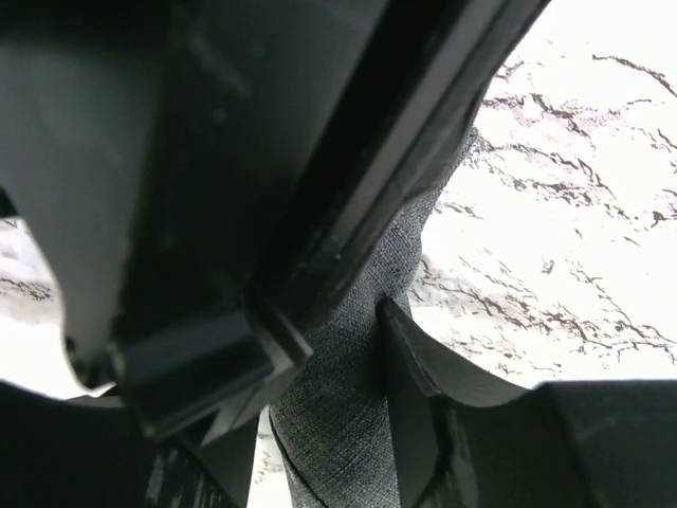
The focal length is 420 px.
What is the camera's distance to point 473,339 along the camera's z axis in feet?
0.528

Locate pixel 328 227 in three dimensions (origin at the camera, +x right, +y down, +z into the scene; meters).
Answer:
(-0.001, -0.002, 0.034)

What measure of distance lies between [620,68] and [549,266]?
0.070 metres

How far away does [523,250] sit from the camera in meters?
0.151

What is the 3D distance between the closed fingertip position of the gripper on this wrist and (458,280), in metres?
0.051

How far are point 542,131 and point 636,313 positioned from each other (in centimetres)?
8.3

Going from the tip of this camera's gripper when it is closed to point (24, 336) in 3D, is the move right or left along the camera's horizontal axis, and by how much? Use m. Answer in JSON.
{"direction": "left", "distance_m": 0.111}

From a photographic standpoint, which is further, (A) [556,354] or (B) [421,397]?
(A) [556,354]

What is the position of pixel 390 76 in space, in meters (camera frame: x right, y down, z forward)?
(0.003, -0.012, 0.028)

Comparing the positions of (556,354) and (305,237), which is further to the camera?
(556,354)

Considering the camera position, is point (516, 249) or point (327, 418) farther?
point (516, 249)

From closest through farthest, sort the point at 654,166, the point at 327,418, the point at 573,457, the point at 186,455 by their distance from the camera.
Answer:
the point at 573,457 < the point at 186,455 < the point at 327,418 < the point at 654,166

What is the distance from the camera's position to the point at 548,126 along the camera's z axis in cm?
13.9

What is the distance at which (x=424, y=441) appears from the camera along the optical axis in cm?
6.9

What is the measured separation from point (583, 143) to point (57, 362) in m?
0.207

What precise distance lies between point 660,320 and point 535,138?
0.091 metres

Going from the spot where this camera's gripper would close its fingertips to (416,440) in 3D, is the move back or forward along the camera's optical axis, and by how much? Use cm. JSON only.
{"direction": "back", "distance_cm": 7.1}

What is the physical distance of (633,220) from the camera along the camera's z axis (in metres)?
0.150

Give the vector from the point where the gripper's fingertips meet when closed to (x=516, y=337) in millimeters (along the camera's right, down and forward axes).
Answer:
(74, 12, 12)

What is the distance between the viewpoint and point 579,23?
131 millimetres

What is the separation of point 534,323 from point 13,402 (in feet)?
0.531

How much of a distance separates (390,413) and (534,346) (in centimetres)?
7.8

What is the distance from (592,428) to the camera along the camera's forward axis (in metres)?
0.032

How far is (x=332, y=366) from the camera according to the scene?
117mm

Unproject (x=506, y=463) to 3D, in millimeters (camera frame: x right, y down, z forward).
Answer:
(17, 22, 44)

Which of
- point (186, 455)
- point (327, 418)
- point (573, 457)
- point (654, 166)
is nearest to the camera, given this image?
point (573, 457)

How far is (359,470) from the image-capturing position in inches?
5.11
